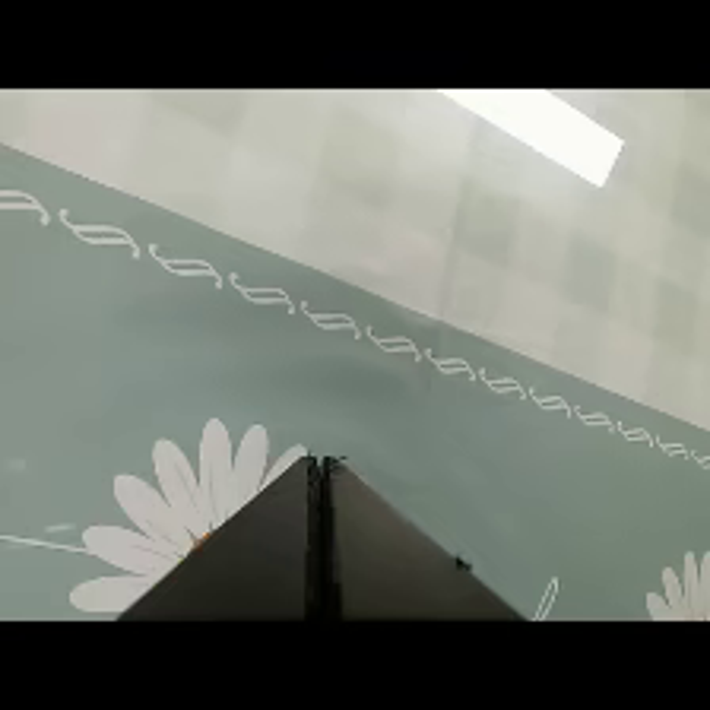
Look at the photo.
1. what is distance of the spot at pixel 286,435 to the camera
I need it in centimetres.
31.7 centimetres
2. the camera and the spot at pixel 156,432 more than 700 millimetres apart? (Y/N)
N
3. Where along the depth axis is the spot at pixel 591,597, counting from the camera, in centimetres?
40.4 centimetres
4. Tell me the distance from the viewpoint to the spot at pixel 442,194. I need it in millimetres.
367 millimetres
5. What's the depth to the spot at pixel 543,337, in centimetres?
39.6 centimetres
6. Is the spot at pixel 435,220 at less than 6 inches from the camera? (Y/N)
N
